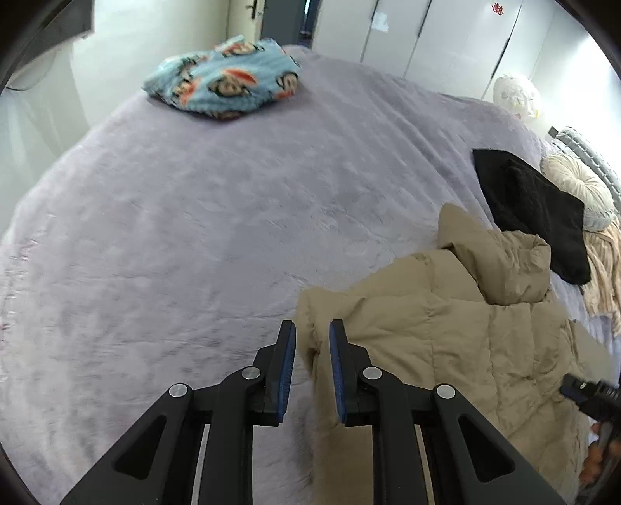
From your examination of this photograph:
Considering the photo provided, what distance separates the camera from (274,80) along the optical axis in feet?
1.121

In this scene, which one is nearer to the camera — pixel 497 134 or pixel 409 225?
pixel 409 225

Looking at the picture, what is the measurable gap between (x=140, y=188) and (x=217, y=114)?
0.224 metres

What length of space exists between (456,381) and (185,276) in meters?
0.244

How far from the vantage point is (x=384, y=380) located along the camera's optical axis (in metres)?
0.072

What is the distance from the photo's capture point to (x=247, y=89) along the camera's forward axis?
326mm

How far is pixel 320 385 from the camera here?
0.138 m

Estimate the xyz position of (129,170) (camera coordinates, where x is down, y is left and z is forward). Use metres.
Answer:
(-0.131, 0.253, 0.243)

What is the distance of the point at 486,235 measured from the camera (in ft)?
0.748

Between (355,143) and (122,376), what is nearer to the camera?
(122,376)

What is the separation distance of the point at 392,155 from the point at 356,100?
0.761 feet

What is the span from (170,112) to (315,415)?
0.528 m

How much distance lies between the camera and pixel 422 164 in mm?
390

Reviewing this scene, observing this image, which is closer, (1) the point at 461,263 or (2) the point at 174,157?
(1) the point at 461,263

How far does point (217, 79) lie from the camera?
29.9 centimetres

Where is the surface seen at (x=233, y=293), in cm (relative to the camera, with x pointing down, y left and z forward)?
(2.3, 6.3, 18.8)

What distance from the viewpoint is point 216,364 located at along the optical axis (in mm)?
155

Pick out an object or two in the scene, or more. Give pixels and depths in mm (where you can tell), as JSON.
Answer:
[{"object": "folded black garment", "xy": [532, 214]}, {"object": "cream round cushion", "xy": [578, 186]}, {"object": "striped beige cloth", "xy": [605, 267]}, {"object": "lilac bed cover", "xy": [193, 232], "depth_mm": 214}, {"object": "tan quilted puffer jacket", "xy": [446, 333], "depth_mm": 171}]
